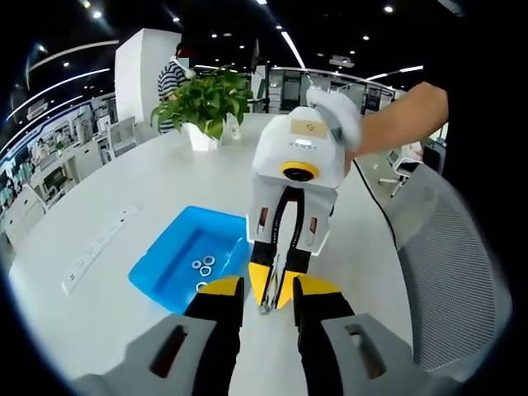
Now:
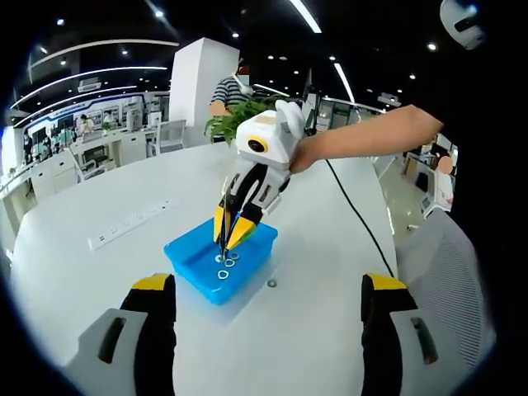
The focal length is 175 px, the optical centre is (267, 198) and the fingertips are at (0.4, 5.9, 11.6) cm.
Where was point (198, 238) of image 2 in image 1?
[162, 252]
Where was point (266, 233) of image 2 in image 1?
[236, 226]
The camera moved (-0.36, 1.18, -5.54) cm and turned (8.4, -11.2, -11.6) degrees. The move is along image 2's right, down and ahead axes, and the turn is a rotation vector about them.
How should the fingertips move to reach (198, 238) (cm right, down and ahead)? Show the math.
Same point in image 1: (162, 252)
Lens distortion: large, but it mostly cancels out here
Without the rotation = (162, 252) rotated by (-8.4, 11.2, 11.6) degrees = (190, 256)
Parallax in y = 256 - 238 = 18 px
Pixels from centre = 256 - 198 = 58 px
Depth = (focal length · move down - pixels from centre · move ahead) / parallax = (175 · 1.18 - 58 · (-5.54)) / 18 = (206.5 - (-321.32)) / 18 = 527.82 / 18 = 29.3 cm
Right of the camera ≈ -12.5 cm
Down from the camera ≈ 7.3 cm
Offset = (right, down, depth) - fingertips = (-12.5, 7.3, 29.3) - (0.4, 5.9, 11.6) = (-12.9, 1.4, 17.7) cm
Is that point where the fingertips would close? no
